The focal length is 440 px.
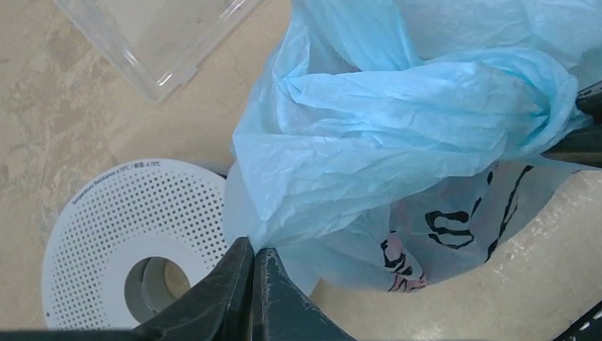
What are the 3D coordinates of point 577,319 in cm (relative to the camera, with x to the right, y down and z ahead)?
(20.2, 10.9, 32.4)

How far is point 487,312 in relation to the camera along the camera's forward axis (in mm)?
335

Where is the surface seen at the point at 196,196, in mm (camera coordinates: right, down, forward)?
(-75, 19, 306)

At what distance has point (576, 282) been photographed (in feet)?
1.065

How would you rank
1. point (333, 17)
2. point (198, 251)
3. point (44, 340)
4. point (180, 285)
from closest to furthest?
point (44, 340) < point (333, 17) < point (198, 251) < point (180, 285)

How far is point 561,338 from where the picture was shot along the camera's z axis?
1.065 feet

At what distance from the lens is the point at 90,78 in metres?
0.396

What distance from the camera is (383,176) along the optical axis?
13.6 centimetres

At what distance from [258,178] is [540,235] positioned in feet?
0.899

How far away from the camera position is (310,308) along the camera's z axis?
0.287 feet

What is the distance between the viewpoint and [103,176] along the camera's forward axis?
1.044ft

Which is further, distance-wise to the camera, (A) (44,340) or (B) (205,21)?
(B) (205,21)

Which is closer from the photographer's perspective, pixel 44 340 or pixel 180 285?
pixel 44 340

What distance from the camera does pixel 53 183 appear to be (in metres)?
0.401

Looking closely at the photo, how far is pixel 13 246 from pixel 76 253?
0.459 feet

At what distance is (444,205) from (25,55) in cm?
41.0

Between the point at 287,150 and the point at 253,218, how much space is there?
0.025m

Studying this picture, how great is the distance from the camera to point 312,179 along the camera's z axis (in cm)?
13.4

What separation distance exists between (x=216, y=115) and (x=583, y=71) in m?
0.271

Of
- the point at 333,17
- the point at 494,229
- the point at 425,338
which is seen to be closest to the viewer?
the point at 333,17

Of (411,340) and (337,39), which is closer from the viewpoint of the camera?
(337,39)

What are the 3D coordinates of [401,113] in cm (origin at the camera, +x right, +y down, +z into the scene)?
(3.1, -1.8, 13.7)

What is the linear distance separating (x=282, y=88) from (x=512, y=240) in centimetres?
25.7
